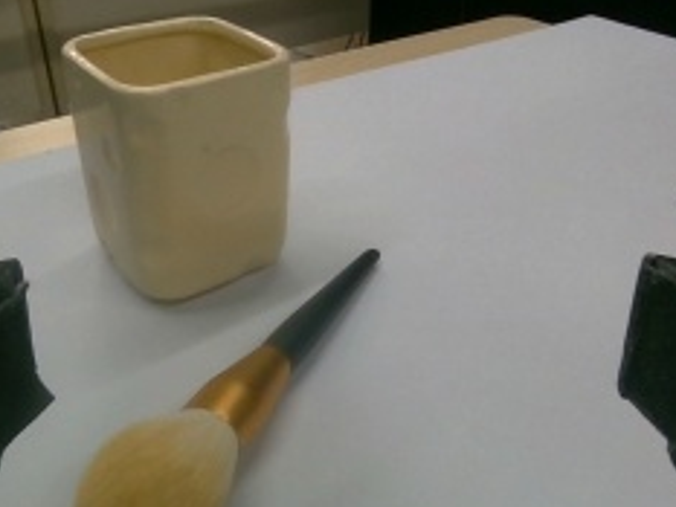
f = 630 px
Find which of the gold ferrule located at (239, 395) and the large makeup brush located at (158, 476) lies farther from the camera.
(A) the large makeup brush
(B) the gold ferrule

B

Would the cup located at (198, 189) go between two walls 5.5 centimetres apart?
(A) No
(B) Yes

A

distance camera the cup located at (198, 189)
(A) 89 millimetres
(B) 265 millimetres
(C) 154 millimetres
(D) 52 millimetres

B

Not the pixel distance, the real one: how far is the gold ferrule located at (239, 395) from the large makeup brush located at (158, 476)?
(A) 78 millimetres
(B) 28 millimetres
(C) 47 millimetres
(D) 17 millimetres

C

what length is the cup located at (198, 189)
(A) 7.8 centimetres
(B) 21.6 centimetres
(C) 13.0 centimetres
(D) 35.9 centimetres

C

